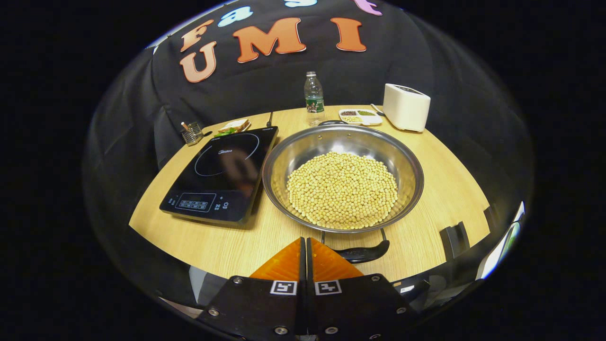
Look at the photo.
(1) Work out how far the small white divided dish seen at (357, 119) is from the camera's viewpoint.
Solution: 46.4 cm
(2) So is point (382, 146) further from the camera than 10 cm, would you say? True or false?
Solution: true
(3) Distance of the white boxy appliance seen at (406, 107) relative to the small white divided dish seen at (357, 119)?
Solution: 18.1 cm
